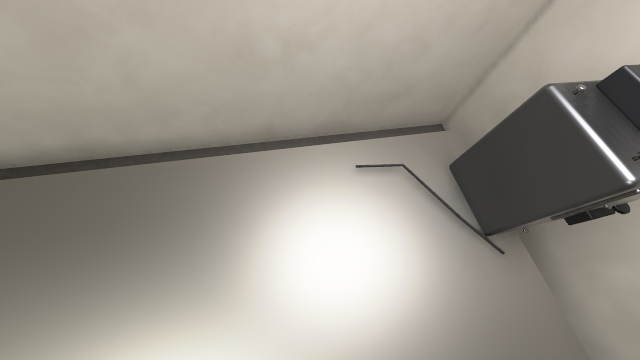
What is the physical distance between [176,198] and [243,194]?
0.290m

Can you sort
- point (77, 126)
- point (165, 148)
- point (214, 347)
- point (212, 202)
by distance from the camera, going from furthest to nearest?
1. point (165, 148)
2. point (77, 126)
3. point (212, 202)
4. point (214, 347)

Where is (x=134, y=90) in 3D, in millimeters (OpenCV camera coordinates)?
(-1114, -537, 1449)

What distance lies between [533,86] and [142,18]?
2.408 m

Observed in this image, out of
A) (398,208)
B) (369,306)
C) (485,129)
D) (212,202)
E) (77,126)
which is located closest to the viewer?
(369,306)

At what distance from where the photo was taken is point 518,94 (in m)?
1.804

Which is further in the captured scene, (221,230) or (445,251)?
(445,251)

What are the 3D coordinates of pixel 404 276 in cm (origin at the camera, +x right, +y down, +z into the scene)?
(37.3, 42.6, 106.6)

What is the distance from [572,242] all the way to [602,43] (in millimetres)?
1209

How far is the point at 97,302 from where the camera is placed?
875mm

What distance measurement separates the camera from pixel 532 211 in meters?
0.959

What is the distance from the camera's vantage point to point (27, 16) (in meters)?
1.034

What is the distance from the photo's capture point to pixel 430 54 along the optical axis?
67.52 inches

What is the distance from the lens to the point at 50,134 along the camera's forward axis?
1593mm

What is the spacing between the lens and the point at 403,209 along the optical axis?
121.7 centimetres

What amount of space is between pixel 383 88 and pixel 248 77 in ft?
3.384

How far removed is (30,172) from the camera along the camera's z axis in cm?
177.9

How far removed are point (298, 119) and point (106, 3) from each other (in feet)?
4.096

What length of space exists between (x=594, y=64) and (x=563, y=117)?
104.1 centimetres

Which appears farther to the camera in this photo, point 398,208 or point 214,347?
point 398,208

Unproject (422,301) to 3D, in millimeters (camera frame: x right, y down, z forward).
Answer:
(437, 518, 1029)

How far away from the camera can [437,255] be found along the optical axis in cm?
113.1

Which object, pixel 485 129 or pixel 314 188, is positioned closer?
pixel 314 188
